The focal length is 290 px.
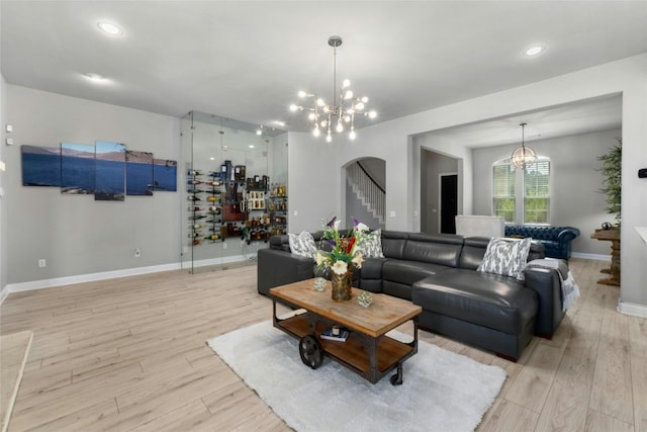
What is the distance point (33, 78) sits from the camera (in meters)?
4.07

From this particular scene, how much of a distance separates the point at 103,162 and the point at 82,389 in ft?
13.9

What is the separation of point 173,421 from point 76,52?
13.0 ft

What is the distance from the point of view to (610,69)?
3596 mm

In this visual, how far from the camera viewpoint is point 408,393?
2.06 metres

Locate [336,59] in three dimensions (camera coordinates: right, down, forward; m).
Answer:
(0.15, -1.84, 3.45)

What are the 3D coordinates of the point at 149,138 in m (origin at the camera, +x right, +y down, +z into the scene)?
(-3.32, -1.48, 5.59)

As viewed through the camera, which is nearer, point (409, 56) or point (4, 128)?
point (409, 56)

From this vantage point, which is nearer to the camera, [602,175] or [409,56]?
[409,56]

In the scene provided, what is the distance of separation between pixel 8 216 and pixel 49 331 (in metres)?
2.50

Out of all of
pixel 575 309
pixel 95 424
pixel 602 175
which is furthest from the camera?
pixel 602 175

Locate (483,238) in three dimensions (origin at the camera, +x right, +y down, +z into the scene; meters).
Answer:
(2.14, 0.30, 3.92)

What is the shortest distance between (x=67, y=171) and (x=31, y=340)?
3064 mm

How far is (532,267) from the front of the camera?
2943 mm

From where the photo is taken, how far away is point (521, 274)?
126 inches

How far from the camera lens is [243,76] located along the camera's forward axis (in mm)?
3938

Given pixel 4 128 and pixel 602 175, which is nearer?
pixel 4 128

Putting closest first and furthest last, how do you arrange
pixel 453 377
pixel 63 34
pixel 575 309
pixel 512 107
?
pixel 453 377, pixel 63 34, pixel 575 309, pixel 512 107

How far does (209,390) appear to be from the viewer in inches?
83.9

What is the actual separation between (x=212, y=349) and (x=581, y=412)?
2.80 meters

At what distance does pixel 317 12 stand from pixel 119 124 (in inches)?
176

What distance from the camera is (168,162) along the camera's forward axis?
19.1 feet

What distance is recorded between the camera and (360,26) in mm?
2824
